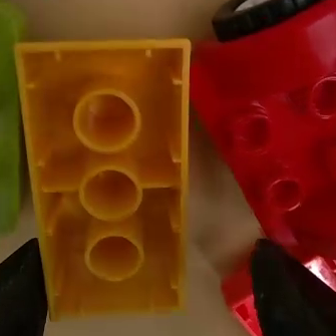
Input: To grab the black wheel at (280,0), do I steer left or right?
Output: right
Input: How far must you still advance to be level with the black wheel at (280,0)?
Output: 0.2 in
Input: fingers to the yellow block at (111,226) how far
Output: 0.6 in
